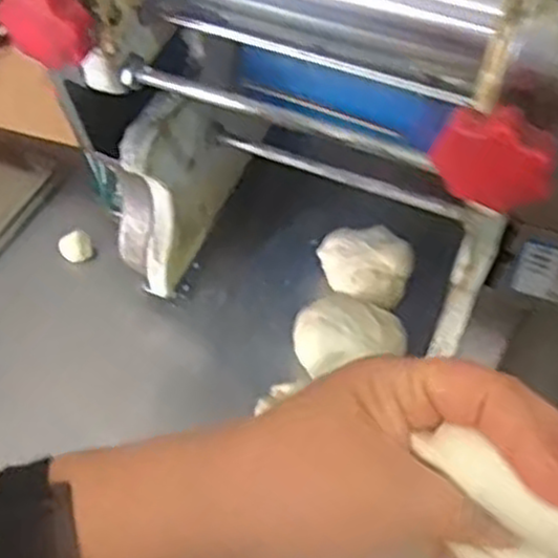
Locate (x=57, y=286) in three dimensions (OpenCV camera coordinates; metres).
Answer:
(-0.189, 0.007, 0.680)

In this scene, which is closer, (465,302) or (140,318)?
(465,302)

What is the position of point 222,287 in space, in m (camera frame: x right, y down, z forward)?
(-0.045, 0.007, 0.651)

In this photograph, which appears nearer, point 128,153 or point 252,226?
point 128,153

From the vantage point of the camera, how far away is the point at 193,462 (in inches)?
11.21

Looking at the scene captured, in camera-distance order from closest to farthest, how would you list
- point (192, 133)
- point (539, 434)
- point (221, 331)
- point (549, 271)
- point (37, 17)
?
point (539, 434) < point (37, 17) < point (549, 271) < point (192, 133) < point (221, 331)

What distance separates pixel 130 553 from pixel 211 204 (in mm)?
392

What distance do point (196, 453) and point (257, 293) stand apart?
360 mm

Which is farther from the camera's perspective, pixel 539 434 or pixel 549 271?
pixel 549 271

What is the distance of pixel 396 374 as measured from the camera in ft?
0.920

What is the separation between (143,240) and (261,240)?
4.58 inches

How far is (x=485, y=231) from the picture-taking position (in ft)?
1.451

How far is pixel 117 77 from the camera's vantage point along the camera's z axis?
43.3 cm

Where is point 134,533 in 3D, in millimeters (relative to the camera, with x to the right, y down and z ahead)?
(-49, 87, 274)

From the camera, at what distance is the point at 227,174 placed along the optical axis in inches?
25.10

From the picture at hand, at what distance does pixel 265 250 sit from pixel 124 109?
20.5 cm

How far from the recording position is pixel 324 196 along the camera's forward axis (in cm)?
67.4

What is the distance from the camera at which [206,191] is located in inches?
24.25

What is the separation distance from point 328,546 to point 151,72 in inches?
10.72

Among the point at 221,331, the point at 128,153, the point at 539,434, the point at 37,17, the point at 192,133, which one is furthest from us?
the point at 221,331

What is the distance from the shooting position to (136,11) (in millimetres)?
420

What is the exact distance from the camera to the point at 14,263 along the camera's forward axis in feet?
2.276

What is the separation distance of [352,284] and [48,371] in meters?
0.263
